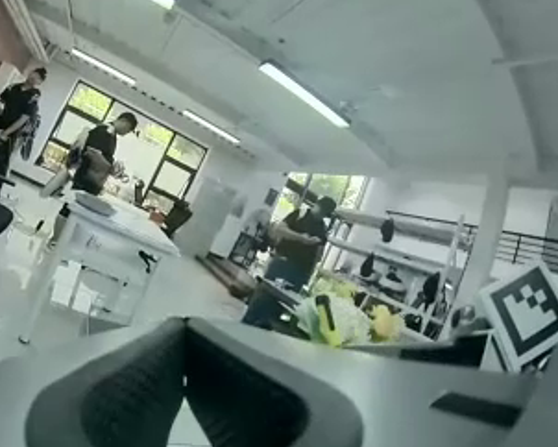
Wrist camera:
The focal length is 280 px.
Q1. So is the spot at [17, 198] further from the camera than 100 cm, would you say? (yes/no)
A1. yes

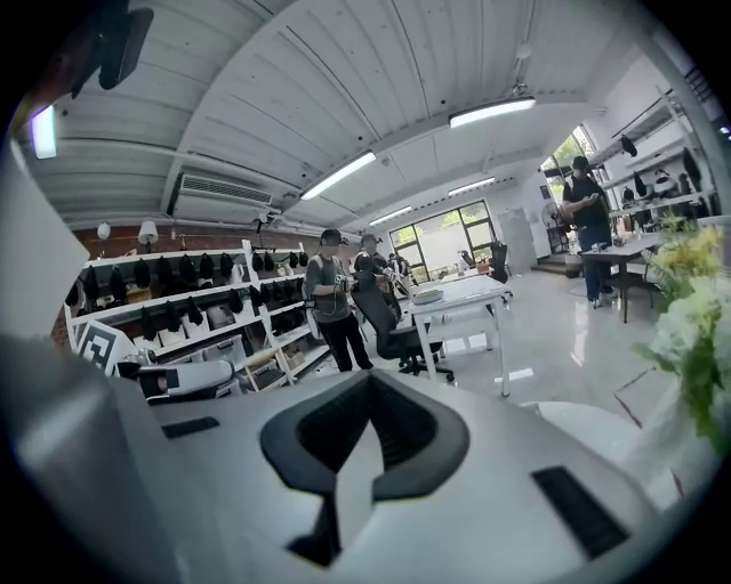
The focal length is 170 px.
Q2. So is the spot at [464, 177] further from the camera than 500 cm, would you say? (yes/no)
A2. no

